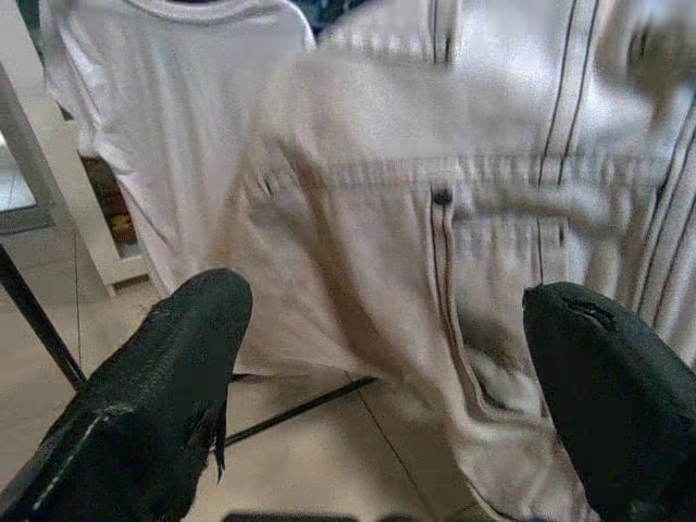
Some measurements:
Range to the spot at (57, 91)? [cm] Answer: about 55.3 centimeters
What's the z-distance of the spot at (570, 368) from the camera? [cm] Answer: about 8.3 centimeters
10 centimeters — is the spot at (588, 459) closer than that to the camera? Answer: yes
Compute the depth of the spot at (258, 439) in camera coordinates. [cm] Answer: about 90.1 centimeters
depth of the spot at (622, 430)
[cm] Answer: about 7.1 centimeters
what depth is the spot at (124, 44) at
[cm] Answer: about 49.8 centimeters
Distance of the spot at (571, 143) from the lens? [cm] Answer: about 21.0 centimeters
